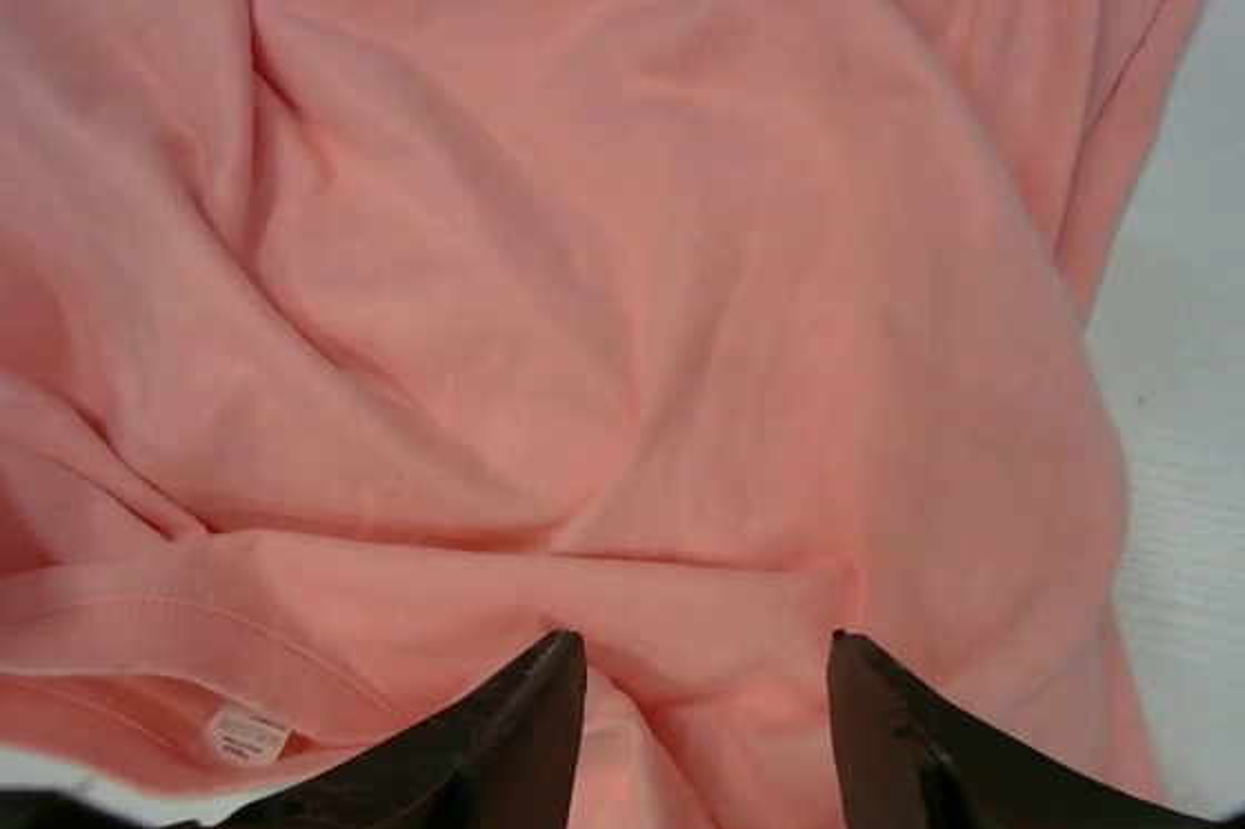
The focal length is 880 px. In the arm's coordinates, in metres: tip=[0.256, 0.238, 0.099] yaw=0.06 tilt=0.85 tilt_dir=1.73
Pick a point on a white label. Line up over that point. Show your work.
White label: pixel (250, 738)
Going straight down, the gripper lands at: (742, 609)
Offset right in the image: about -0.139 m
Offset up in the image: about -0.038 m
Image right, in the arm's axes = (cos(yaw), sin(yaw)) = (cos(0.06), sin(0.06)) = (0.998, 0.060)
Image up, in the arm's axes = (-sin(yaw), cos(yaw)) = (-0.060, 0.998)
Move = offset right * image right + offset up * image up = -0.139 * (0.998, 0.060) + (-0.038) * (-0.060, 0.998) = (-0.136, -0.046) m
Goal = tip + move = (0.256, 0.238) + (-0.136, -0.046) = (0.120, 0.192) m
Distance to move = sqrt((-0.136)^2 + (-0.046)^2) = 0.144 m
Lined up already (within 0.02 m)? 0.144 >= 0.02, so no
